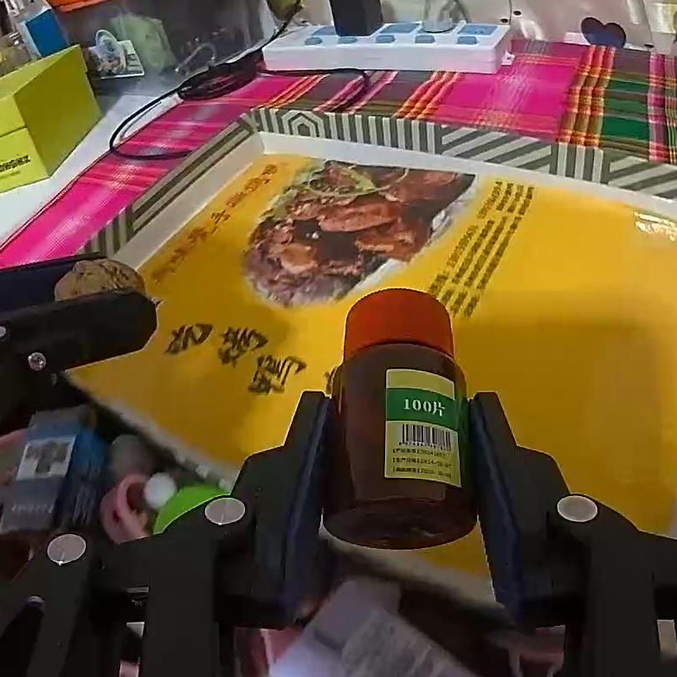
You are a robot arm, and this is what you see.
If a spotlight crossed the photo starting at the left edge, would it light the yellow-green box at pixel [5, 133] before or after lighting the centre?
before

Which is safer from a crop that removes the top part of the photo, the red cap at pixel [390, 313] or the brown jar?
the brown jar

